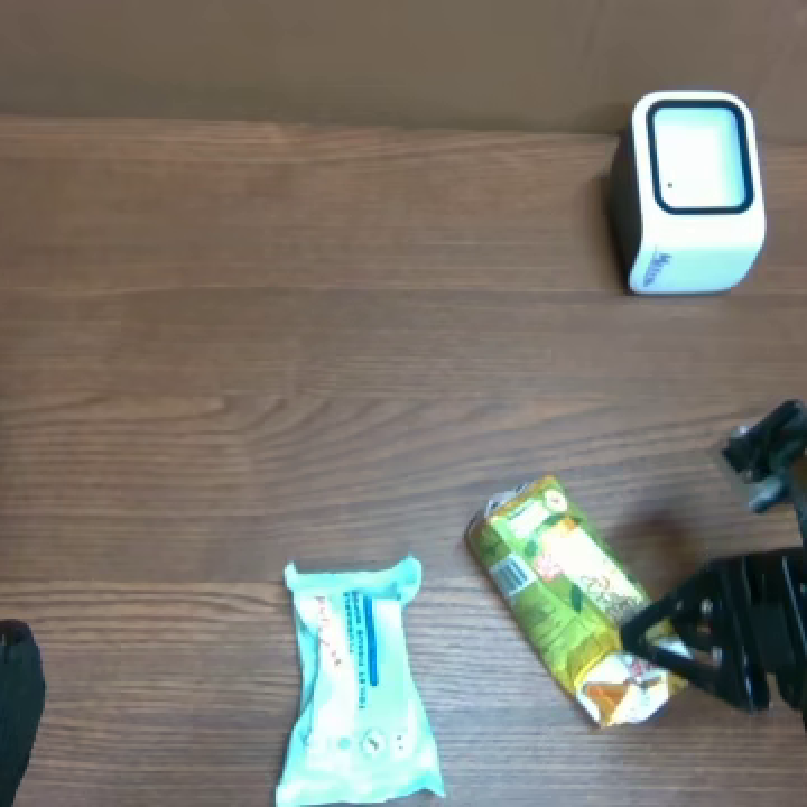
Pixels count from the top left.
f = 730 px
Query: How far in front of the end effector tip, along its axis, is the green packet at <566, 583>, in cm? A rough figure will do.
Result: Roughly 24 centimetres.
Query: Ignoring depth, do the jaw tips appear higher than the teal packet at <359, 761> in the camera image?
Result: Yes.
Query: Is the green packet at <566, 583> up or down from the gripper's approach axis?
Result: Down.
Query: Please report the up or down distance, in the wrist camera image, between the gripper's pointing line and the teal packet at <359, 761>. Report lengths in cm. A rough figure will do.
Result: 25 centimetres down.
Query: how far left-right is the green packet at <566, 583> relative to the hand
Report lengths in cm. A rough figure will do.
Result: 8 centimetres to the right.
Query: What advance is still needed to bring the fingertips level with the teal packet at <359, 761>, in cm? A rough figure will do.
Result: Roughly 18 centimetres.
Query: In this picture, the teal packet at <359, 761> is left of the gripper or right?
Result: Left.
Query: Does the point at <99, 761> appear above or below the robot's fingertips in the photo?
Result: Below.
